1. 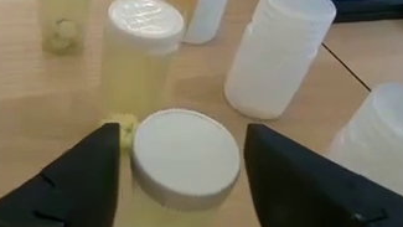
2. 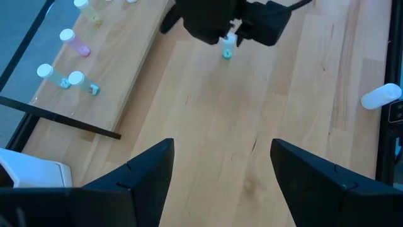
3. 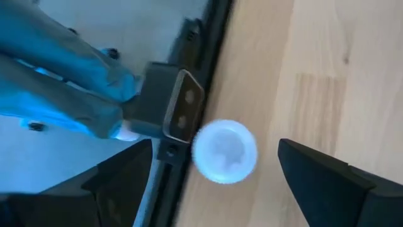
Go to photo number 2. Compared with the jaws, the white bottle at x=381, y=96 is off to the right.
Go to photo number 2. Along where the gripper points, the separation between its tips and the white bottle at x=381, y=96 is 27 centimeters.
